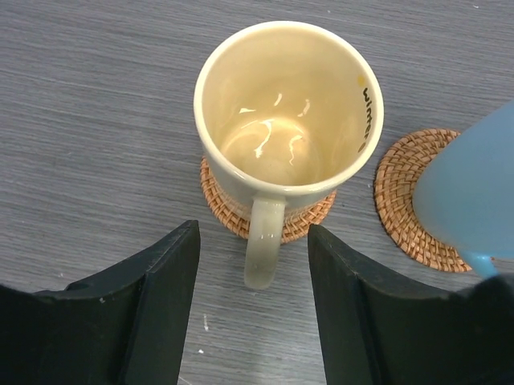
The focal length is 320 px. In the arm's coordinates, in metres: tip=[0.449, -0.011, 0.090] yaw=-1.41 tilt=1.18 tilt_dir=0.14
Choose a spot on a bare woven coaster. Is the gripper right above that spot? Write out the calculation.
Bare woven coaster: pixel (297, 224)
Spot straight below the gripper: (252, 229)
Offset right in the picture ≈ 0.034 m
Offset up in the picture ≈ 0.016 m
Picture right, in the arm's axes = (cos(yaw), sin(yaw)) = (cos(-1.41), sin(-1.41)) = (0.160, -0.987)
Picture up, in the arm's axes = (-sin(yaw), cos(yaw)) = (0.987, 0.160)
Move = offset right · picture right + offset up · picture up = 0.034 · (0.160, -0.987) + 0.016 · (0.987, 0.160) = (0.021, -0.031) m
Goal = tip + move = (0.449, -0.011) + (0.021, -0.031) = (0.470, -0.042) m
Distance to move = √(0.021² + (-0.031)²) = 0.037 m
Lined up (within 0.02 m)? 0.037 ≥ 0.02, so no
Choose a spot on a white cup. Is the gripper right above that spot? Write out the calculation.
White cup: pixel (290, 103)
Spot straight below the gripper: (252, 229)
Offset right in the picture ≈ 0.023 m
Offset up in the picture ≈ 0.078 m
Picture right, in the arm's axes = (cos(yaw), sin(yaw)) = (cos(-1.41), sin(-1.41)) = (0.160, -0.987)
Picture up, in the arm's axes = (-sin(yaw), cos(yaw)) = (0.987, 0.160)
Move = offset right · picture right + offset up · picture up = 0.023 · (0.160, -0.987) + 0.078 · (0.987, 0.160) = (0.081, -0.010) m
Goal = tip + move = (0.449, -0.011) + (0.081, -0.010) = (0.530, -0.021) m
Distance to move = √(0.081² + (-0.010)²) = 0.082 m
Lined up (within 0.02 m)? 0.082 ≥ 0.02, so no
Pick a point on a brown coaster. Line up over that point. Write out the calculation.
Brown coaster: pixel (400, 168)
Spot straight below the gripper: (252, 229)
Offset right in the picture ≈ 0.112 m
Offset up in the picture ≈ 0.059 m
Picture right, in the arm's axes = (cos(yaw), sin(yaw)) = (cos(-1.41), sin(-1.41)) = (0.160, -0.987)
Picture up, in the arm's axes = (-sin(yaw), cos(yaw)) = (0.987, 0.160)
Move = offset right · picture right + offset up · picture up = 0.112 · (0.160, -0.987) + 0.059 · (0.987, 0.160) = (0.076, -0.101) m
Goal = tip + move = (0.449, -0.011) + (0.076, -0.101) = (0.525, -0.112) m
Distance to move = √(0.076² + (-0.101)²) = 0.126 m
Already lined up (within 0.02 m)? 0.126 ≥ 0.02, so no
